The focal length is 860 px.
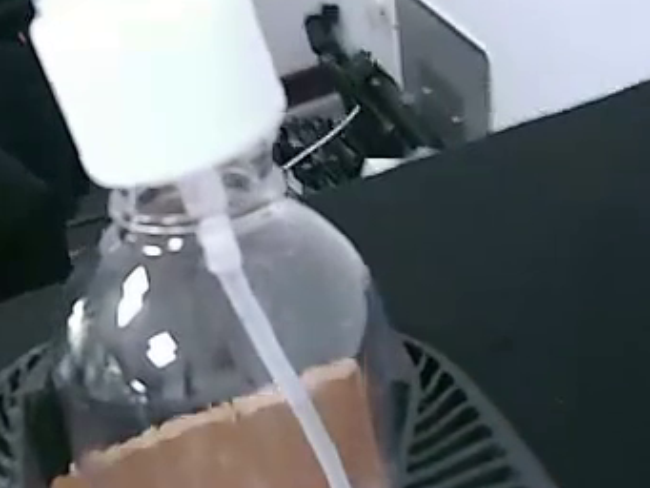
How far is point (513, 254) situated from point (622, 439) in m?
0.08

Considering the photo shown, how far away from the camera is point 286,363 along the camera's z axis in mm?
109

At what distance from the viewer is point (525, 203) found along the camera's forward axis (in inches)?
13.18

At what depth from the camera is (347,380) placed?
0.11 m

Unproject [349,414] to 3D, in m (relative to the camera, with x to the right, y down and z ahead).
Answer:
(0.003, 0.022, 0.113)

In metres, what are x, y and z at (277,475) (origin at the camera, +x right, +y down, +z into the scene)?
(-0.006, 0.030, 0.112)

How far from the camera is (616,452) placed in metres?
0.25

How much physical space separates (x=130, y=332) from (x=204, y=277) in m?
0.01

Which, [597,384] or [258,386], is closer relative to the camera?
[258,386]

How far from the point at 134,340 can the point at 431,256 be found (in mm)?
221

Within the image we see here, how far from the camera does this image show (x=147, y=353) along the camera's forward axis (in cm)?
10.9

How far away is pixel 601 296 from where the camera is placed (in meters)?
0.30

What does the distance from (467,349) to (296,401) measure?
7.31 inches

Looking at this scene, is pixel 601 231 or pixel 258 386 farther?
pixel 601 231

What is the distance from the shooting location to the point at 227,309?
0.351ft

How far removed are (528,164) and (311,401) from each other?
0.26 metres

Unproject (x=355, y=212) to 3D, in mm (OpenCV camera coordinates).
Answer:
(12, -12, 346)

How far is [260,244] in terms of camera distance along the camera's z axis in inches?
4.25

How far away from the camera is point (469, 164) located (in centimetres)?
35.6

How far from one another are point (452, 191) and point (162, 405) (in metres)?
0.25
